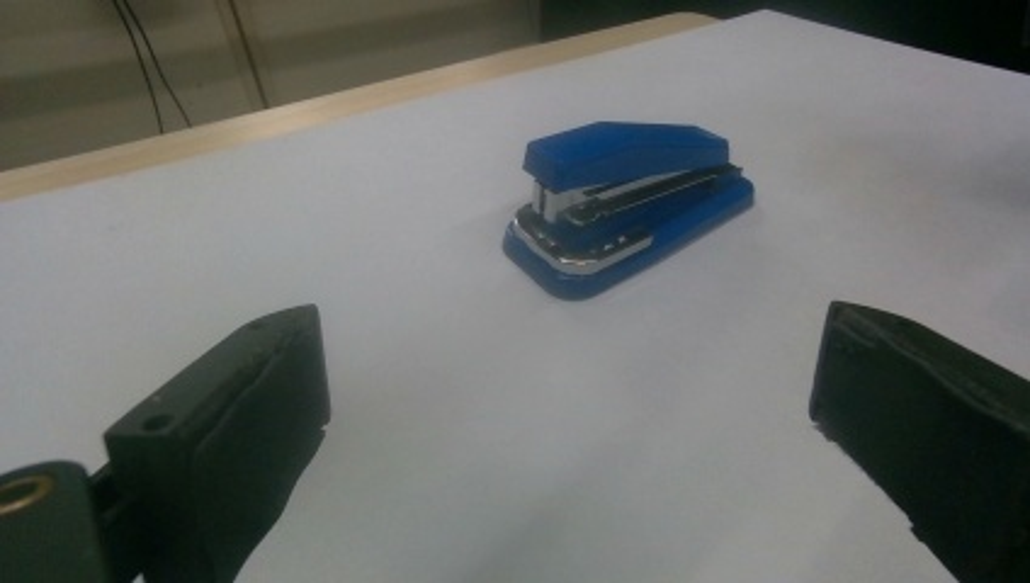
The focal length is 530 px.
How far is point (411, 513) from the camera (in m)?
0.159
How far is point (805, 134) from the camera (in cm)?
34.0
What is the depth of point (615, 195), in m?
0.238
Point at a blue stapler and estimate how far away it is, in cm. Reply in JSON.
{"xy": [642, 185], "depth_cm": 24.5}
